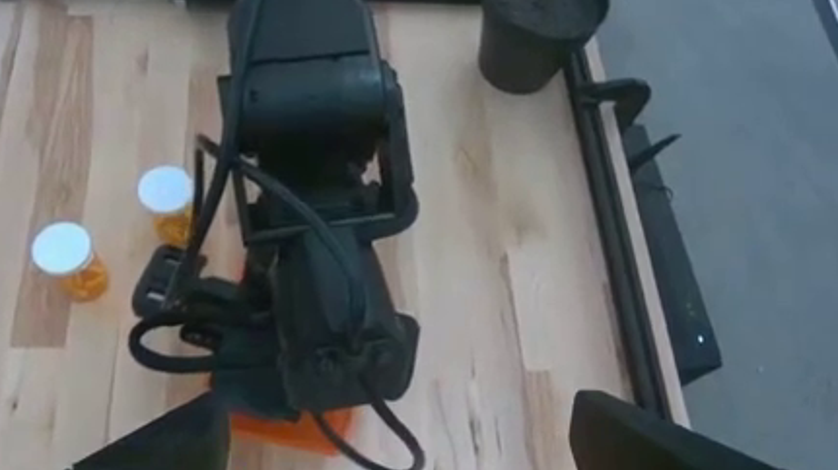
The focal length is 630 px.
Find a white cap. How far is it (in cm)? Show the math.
Location: (61, 251)
Endpoints: (32, 248), (90, 248)
Size in the image = 90 − 32 = 58 px
Real size ≈ 4.5 cm
Depth = focal length × real size ÷ size in the image = 630 × 4.5 ÷ 58 = 48.9 cm
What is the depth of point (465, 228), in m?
0.603
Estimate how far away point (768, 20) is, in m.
2.002
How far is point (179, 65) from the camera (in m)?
0.652
